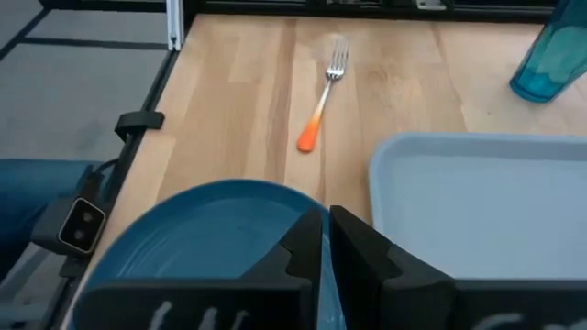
The z-distance from the camera to the surface at <414, 253> is 29 cm.
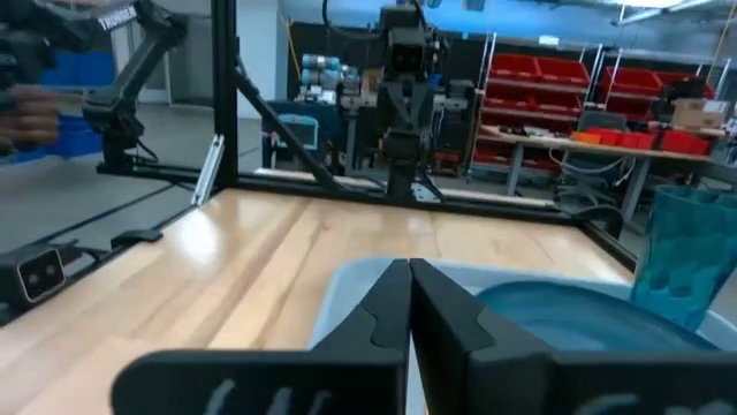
The z-distance from the camera to the surface at <660, 32> is 366 cm.
